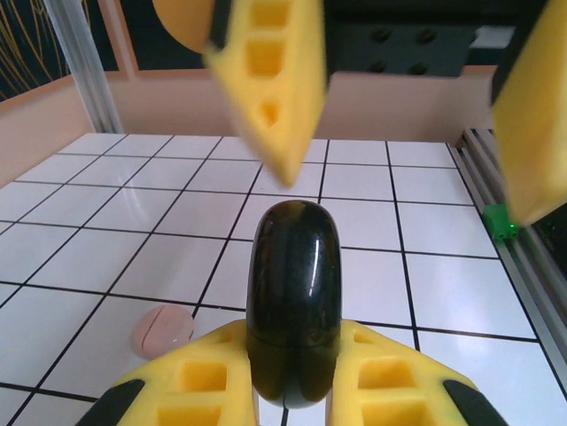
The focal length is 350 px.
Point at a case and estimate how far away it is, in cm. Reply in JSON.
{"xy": [292, 294], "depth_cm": 6.6}
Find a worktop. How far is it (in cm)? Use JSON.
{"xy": [443, 294], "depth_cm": 33.4}
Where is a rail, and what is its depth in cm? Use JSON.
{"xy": [523, 261], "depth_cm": 37.4}
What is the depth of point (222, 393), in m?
0.059
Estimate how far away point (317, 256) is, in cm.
7.0
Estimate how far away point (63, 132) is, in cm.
66.4
